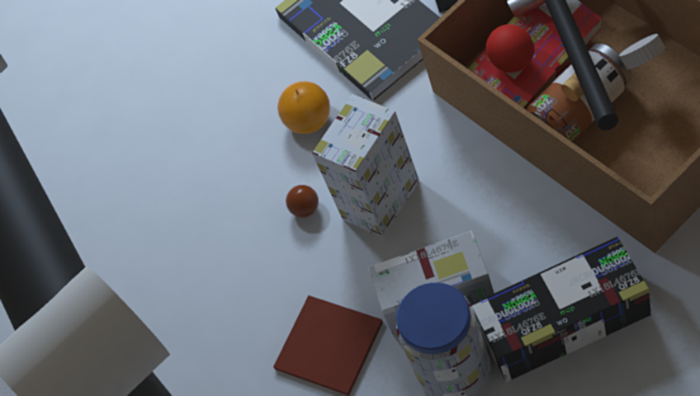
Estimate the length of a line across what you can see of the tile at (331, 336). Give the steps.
Actual size ≈ 10.4 cm
Edges: (310, 382), (345, 307)
Size in pixels = √((345 − 310)² + (382 − 307)²) = 83 px
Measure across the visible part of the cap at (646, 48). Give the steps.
Actual size ≈ 5.3 cm
Edges: (622, 62), (661, 41)
Size in pixels = √((661 − 622)² + (62 − 41)²) = 44 px
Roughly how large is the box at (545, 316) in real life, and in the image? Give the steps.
Actual size ≈ 19.1 cm
Edges: (487, 343), (639, 273)
Size in pixels = √((639 − 487)² + (343 − 273)²) = 167 px
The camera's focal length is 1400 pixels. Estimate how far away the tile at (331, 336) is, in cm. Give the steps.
Distance from the camera = focal length × actual size / size in pixels = 1400 × 10.4 / 83 = 175.4 cm
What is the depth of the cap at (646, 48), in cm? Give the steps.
Distance from the camera = focal length × actual size / size in pixels = 1400 × 5.3 / 44 = 168.6 cm
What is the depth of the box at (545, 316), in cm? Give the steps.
Distance from the camera = focal length × actual size / size in pixels = 1400 × 19.1 / 167 = 160.1 cm
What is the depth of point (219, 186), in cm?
187.0
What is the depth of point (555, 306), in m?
1.60
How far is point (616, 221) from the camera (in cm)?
170.2
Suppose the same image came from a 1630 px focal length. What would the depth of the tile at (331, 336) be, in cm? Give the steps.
Distance from the camera = focal length × actual size / size in pixels = 1630 × 10.4 / 83 = 204.2 cm
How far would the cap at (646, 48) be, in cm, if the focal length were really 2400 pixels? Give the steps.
Distance from the camera = focal length × actual size / size in pixels = 2400 × 5.3 / 44 = 289.1 cm
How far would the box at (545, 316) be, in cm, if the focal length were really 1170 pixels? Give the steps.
Distance from the camera = focal length × actual size / size in pixels = 1170 × 19.1 / 167 = 133.8 cm
